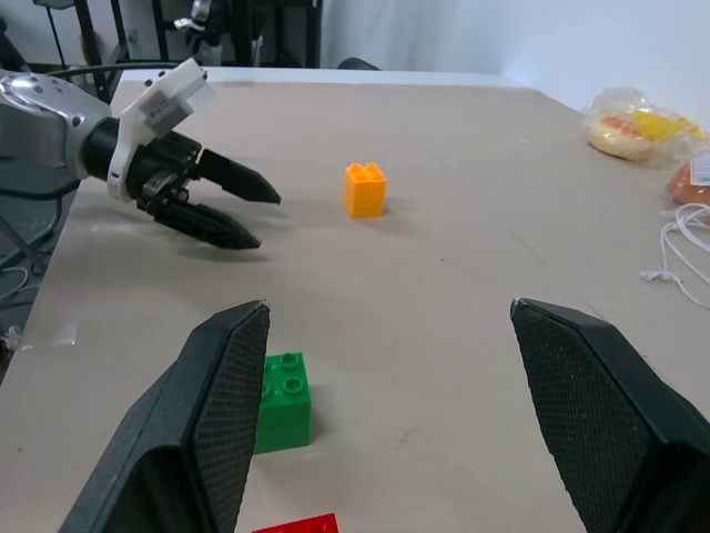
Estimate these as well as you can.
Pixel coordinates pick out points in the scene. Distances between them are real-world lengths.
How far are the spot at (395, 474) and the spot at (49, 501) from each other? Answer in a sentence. It comes to 6.1 inches.
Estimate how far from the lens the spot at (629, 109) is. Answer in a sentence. Its depth is about 25.8 inches.
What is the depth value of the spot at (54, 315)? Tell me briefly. Depth: 10.9 inches.
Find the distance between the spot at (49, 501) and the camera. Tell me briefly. Maybe 7.5 inches.
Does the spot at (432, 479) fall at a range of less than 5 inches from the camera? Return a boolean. false
